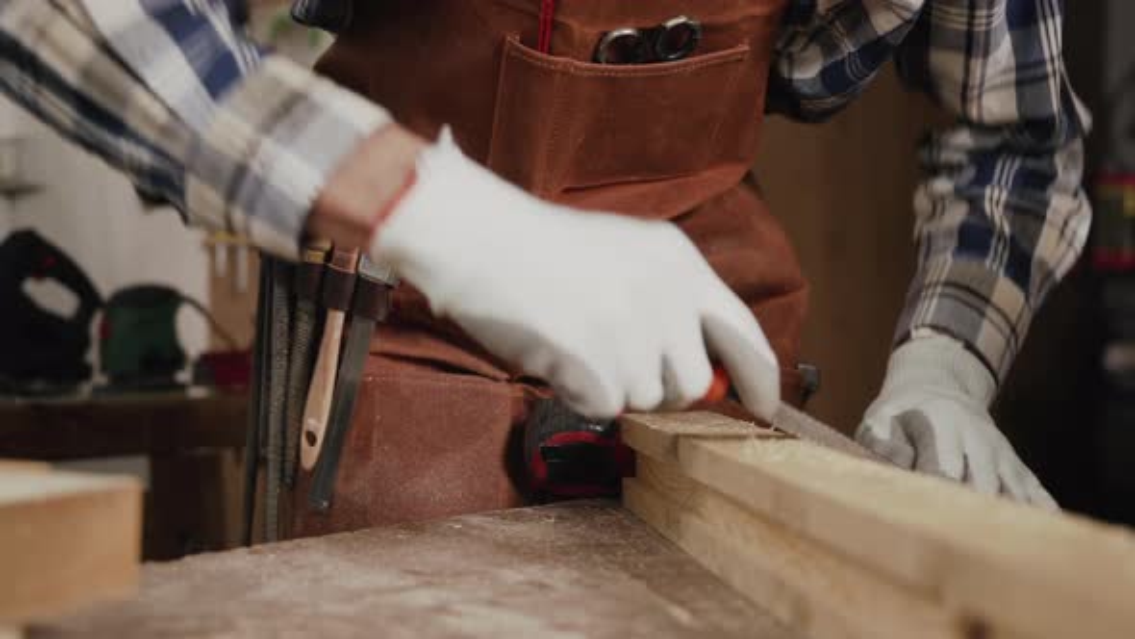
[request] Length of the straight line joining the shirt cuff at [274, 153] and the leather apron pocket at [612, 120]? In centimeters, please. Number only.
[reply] 29.9
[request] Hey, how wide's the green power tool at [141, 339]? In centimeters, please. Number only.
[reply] 12.4
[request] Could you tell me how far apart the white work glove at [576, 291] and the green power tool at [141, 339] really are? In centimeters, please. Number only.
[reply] 134.6
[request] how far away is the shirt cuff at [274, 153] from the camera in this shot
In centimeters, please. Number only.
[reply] 85.7
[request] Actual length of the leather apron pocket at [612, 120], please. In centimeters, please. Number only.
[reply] 16.4
